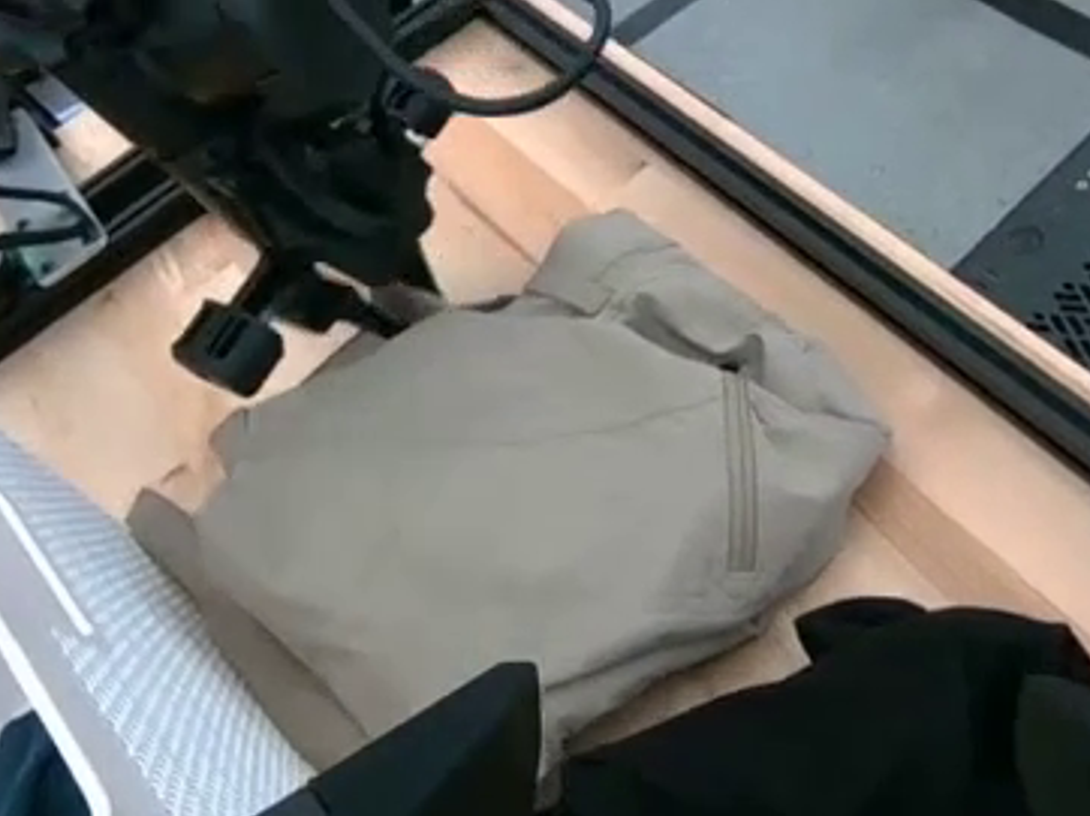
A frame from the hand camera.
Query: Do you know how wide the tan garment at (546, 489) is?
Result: It's about 25.7 centimetres across.
